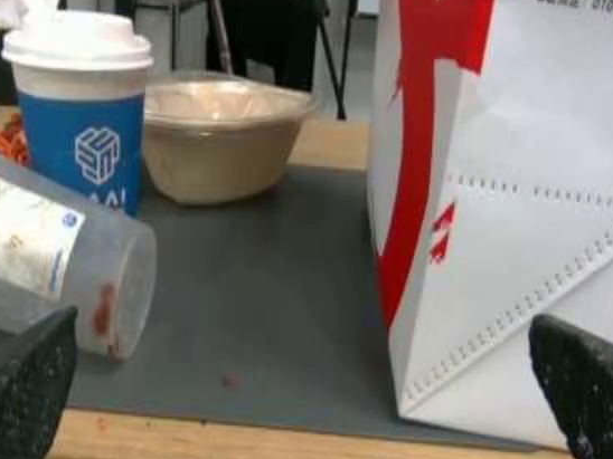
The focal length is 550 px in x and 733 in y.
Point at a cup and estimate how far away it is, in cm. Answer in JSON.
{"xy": [79, 64], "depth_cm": 30.6}
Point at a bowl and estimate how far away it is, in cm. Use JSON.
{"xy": [220, 131], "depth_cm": 44.8}
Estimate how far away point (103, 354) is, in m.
0.299
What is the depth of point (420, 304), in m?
0.248
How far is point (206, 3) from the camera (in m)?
2.571
